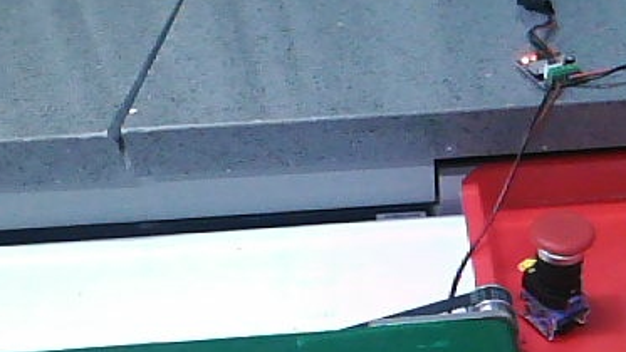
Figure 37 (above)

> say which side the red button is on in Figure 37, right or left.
right
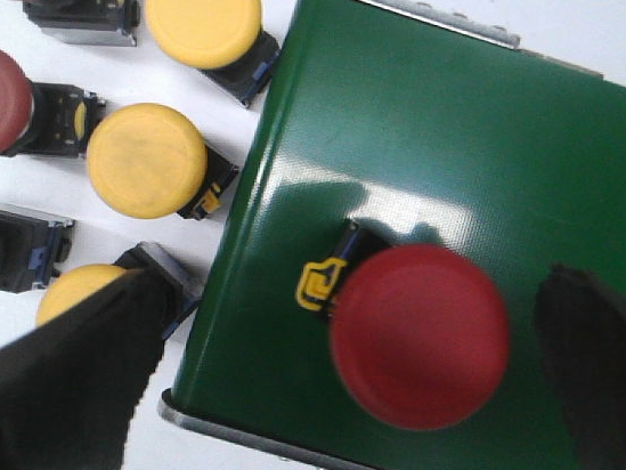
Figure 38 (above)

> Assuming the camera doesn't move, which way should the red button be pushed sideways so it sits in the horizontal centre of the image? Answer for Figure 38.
left
